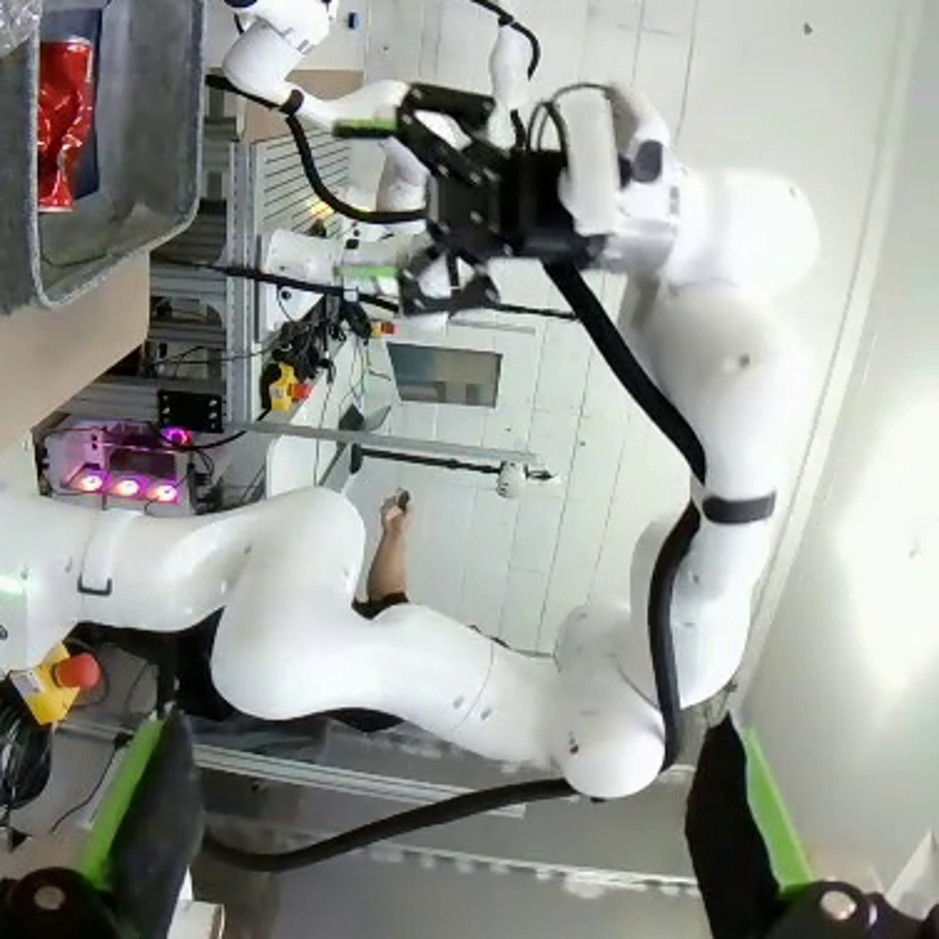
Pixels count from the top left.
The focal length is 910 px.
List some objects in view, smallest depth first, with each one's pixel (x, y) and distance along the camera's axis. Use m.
- red foil packet: [66, 66]; 0.537 m
- red emergency stop button: [80, 671]; 0.962 m

